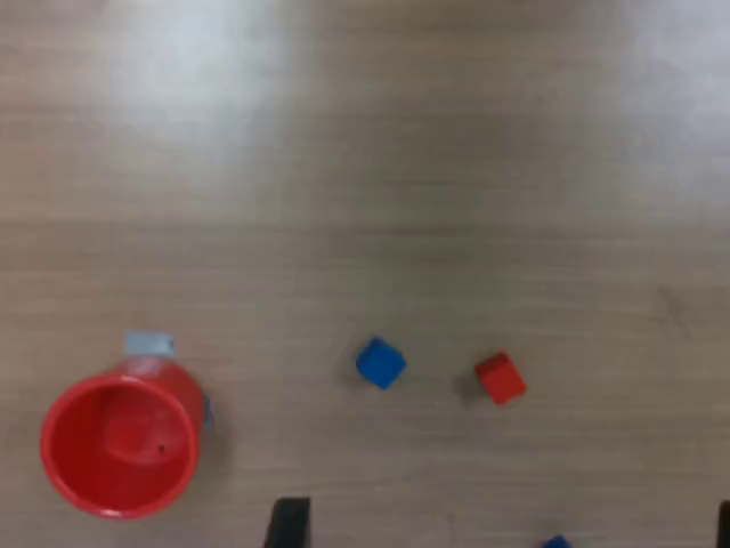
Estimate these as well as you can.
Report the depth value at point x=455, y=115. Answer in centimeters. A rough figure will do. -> Approximately 49 centimeters
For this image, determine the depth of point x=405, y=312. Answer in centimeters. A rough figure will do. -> Approximately 51 centimeters
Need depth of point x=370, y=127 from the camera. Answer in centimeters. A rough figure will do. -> Approximately 49 centimeters
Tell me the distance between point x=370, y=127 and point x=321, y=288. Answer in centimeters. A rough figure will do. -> Approximately 12 centimeters
